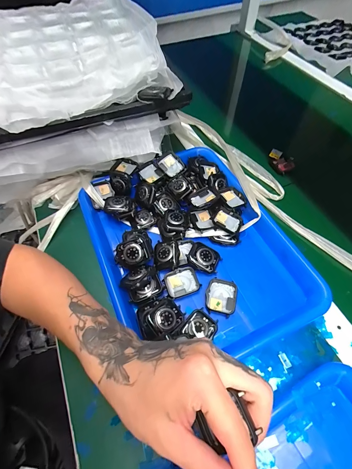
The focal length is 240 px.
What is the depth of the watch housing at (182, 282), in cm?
32.5
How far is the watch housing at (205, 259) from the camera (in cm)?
33.5
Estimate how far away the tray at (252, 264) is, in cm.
35.4
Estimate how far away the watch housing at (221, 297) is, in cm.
31.5
